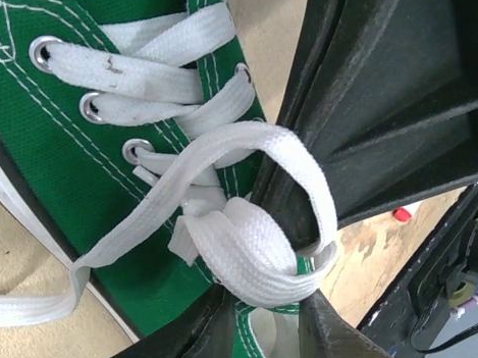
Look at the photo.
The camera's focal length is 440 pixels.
Q: Check whether the green sneaker sits less than 10 centimeters away from the jaw tips.
A: yes
